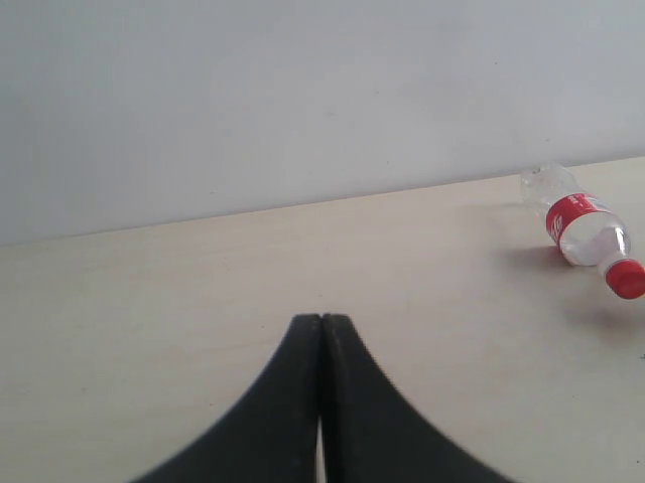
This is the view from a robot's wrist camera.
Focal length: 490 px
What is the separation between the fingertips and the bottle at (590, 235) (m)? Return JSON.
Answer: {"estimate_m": 0.441}
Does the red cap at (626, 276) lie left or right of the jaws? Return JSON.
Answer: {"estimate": "right"}
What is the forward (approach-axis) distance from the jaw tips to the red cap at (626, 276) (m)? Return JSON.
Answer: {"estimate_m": 0.257}
